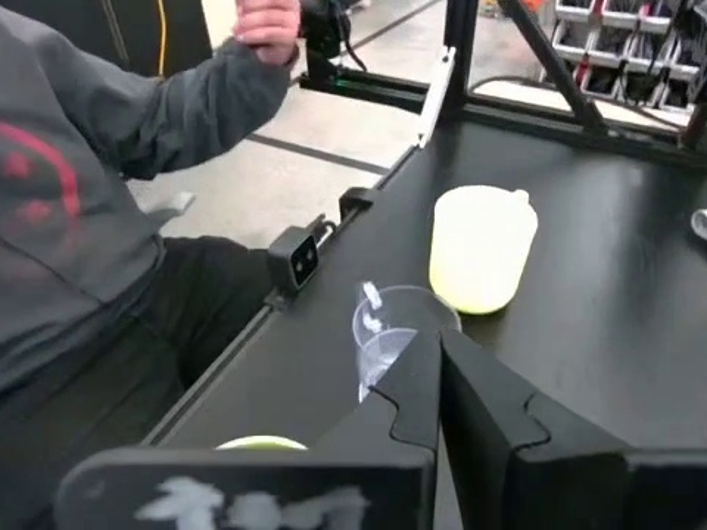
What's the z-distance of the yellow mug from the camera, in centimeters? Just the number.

37.9

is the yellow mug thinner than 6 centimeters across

No

